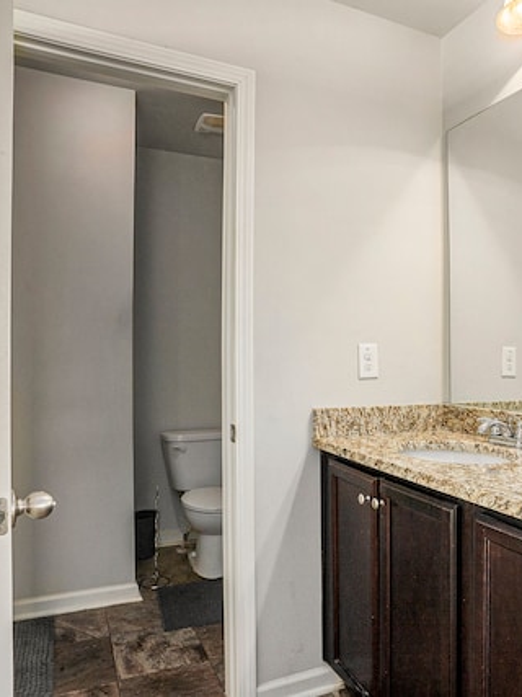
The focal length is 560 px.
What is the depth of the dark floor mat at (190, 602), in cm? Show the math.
Edges: (158, 605), (222, 605)
Actual span: about 31.2 cm
Span in the image = 222 - 158 = 64 px
Distance from the camera = focal length * actual span / span in the image = 560 * 31.2 / 64 = 273.0 cm
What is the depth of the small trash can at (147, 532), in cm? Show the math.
Edges: (145, 509), (145, 560)
Actual span: about 30.0 cm
Span in the image = 560 - 509 = 51 px
Distance from the camera = focal length * actual span / span in the image = 560 * 30.0 / 51 = 329.4 cm
